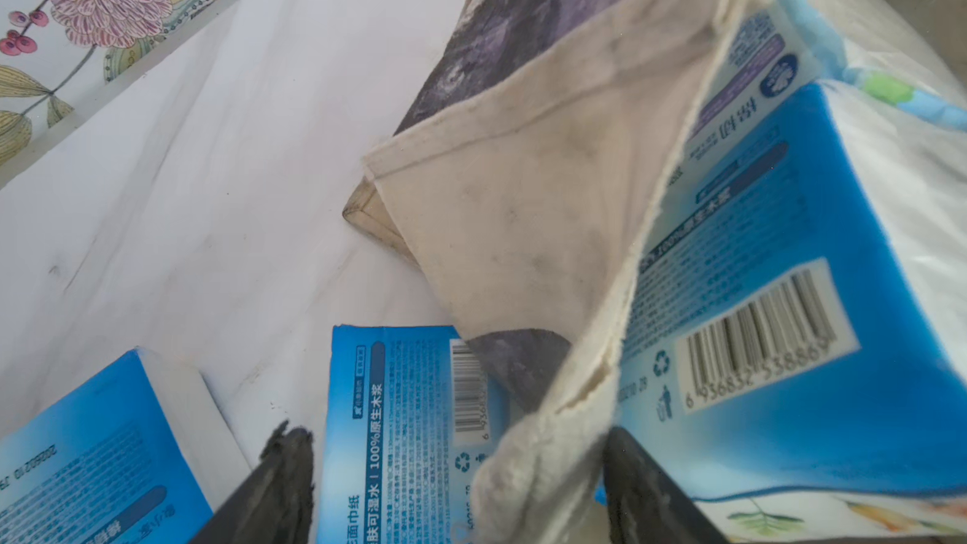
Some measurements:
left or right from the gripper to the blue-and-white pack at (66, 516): left
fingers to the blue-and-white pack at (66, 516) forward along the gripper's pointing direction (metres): 0.040
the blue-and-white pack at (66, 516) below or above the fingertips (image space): below
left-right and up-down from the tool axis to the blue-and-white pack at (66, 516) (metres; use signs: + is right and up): (-0.166, -0.095)
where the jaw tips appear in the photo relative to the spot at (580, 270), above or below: below
